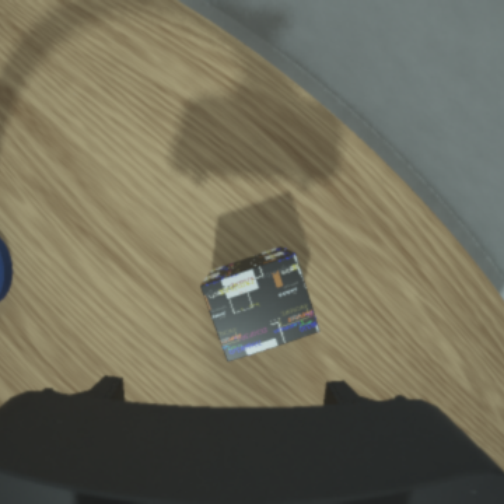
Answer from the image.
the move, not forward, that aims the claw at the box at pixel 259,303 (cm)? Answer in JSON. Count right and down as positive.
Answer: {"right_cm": 2.4, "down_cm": -1.4}
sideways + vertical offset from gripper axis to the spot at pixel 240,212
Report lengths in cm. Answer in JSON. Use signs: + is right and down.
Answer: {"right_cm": 1.3, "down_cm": -7.8}
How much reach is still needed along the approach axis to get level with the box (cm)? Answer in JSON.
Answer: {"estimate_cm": 11.3}
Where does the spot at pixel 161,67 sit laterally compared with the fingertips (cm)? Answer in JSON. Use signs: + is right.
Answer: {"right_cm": -6.7}
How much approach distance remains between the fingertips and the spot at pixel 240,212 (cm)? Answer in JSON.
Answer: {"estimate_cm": 21.2}
